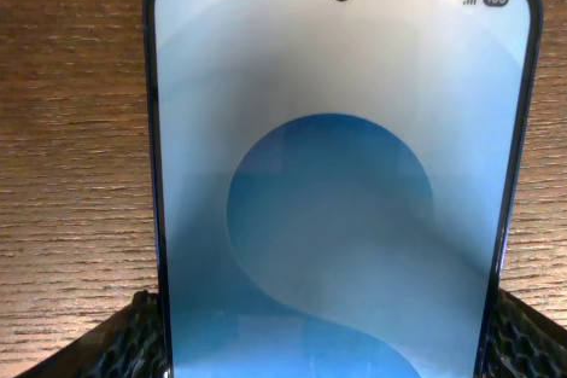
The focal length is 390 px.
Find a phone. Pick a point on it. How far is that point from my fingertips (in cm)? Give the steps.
Where the fingertips would meet: at (323, 313), depth ≈ 9.5 cm
Phone: at (342, 70), depth ≈ 7.3 cm
Ahead = object depth − fingertip depth = 7.3 − 9.5 = -2.2 cm
Right of the fingertips ≈ 0.4 cm
Down from the fingertips ≈ -5.3 cm
Total distance = √(ahead² + right² + down²) = √((-2.2)² + 0.4² + (-5.3)²) = 5.8 cm
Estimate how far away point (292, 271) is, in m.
0.081
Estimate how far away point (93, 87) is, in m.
0.083
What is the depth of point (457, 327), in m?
0.087
